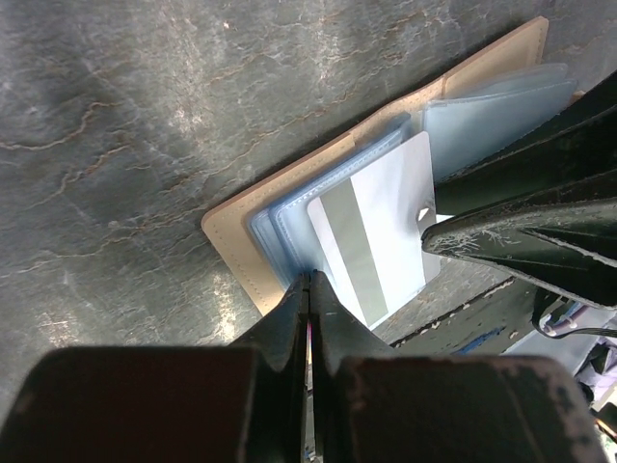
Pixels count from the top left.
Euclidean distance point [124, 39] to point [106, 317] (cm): 8.1
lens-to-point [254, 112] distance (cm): 11.0
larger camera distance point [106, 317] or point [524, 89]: point [524, 89]
